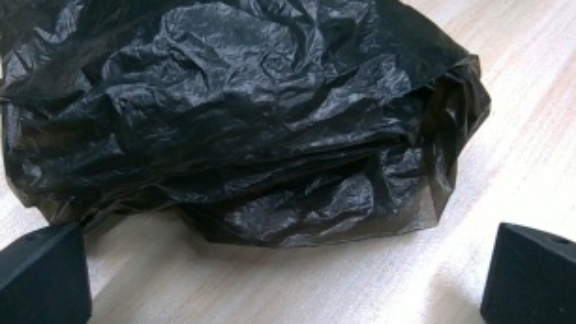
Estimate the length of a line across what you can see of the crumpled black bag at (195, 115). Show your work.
Physical size ≈ 9.7 cm
Edge pixels: (2, 115), (488, 115)
Size in pixels = 488 - 2 = 486 px
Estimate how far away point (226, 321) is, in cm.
9.7
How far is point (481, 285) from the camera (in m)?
0.101
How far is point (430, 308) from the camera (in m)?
0.098
